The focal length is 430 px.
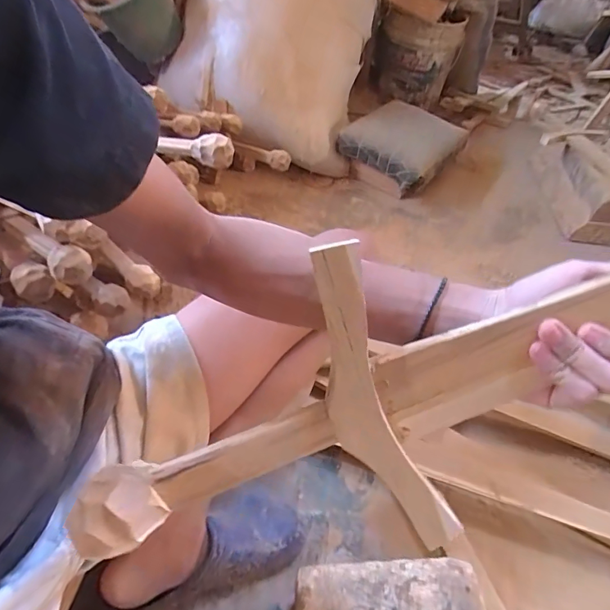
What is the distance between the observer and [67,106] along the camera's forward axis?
237mm

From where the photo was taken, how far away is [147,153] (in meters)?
0.29

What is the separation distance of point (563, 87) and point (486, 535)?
230.8 centimetres

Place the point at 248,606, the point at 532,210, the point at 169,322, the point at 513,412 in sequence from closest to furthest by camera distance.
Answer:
the point at 169,322 → the point at 248,606 → the point at 513,412 → the point at 532,210

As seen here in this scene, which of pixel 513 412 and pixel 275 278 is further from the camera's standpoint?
pixel 513 412

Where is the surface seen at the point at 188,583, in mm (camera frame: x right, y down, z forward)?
(-149, 359, 563)

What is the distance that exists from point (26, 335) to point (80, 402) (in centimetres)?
8.0

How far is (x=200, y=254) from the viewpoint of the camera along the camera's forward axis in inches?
14.73

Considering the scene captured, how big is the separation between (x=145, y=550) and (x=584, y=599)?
0.63 metres

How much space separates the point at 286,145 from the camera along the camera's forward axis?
1.34 m

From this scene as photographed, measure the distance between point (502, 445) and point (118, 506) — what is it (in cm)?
72.9

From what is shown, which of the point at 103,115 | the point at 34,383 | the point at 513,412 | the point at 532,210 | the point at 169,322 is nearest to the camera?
the point at 103,115

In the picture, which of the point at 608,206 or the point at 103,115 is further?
the point at 608,206

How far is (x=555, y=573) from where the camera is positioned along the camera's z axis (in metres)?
0.65

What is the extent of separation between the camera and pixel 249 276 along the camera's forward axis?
365 millimetres

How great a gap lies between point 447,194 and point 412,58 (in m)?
0.57

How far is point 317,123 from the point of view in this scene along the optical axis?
1.33 metres

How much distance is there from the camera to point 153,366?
1.562 feet

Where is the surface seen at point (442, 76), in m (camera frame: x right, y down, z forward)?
(0.559, -0.922, 1.714)

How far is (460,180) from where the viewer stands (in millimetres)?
1511

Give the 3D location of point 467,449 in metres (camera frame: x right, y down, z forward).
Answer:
(0.284, 0.250, 0.738)

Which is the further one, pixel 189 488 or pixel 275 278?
pixel 275 278

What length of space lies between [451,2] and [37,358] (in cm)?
176.9
